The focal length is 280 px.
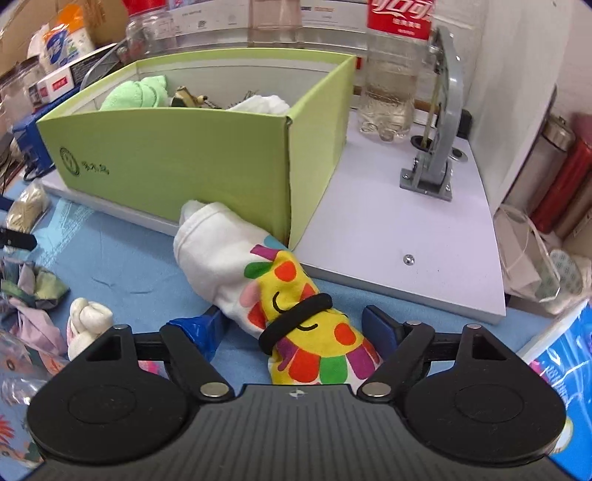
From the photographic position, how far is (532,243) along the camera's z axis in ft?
0.910

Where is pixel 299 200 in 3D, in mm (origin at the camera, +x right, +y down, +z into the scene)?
(1, -23, 146)

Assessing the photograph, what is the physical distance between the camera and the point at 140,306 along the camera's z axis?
15.8 cm

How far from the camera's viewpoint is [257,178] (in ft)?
0.412

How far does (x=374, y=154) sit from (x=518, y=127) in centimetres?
14.1

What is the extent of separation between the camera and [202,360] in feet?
0.223

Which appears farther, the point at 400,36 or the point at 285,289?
the point at 400,36

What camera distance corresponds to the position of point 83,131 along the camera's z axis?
14.5 centimetres

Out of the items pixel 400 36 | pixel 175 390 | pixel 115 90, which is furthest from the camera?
pixel 115 90

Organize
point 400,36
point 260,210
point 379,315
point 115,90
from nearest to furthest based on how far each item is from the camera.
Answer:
1. point 379,315
2. point 260,210
3. point 400,36
4. point 115,90

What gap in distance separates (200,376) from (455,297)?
152mm

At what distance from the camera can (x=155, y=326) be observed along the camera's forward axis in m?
0.150

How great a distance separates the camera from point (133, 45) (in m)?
0.236

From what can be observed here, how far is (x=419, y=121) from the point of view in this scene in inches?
11.41

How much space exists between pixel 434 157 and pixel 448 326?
12.0cm

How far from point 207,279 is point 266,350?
4.5 cm

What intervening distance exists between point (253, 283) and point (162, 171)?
0.287ft

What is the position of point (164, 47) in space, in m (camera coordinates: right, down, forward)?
(-0.169, -0.247, 0.253)

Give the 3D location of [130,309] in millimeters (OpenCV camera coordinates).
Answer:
(-112, 44, 156)

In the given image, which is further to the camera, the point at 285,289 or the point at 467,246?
the point at 467,246

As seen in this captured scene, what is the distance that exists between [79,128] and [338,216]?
20.7 centimetres

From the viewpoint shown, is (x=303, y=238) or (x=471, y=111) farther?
(x=471, y=111)

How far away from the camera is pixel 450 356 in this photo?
0.077 meters
